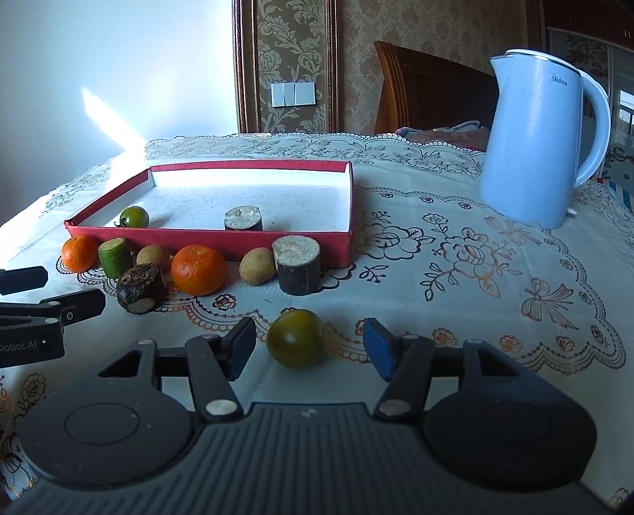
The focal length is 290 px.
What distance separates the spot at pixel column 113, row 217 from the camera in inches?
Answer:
13.3 inches
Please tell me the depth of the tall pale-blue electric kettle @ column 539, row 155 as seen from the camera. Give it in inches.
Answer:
10.7 inches
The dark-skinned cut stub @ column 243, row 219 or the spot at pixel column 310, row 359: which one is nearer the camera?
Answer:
The spot at pixel column 310, row 359
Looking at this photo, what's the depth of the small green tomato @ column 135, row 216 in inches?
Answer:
11.0 inches
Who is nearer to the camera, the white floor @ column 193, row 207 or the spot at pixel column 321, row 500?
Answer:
The spot at pixel column 321, row 500
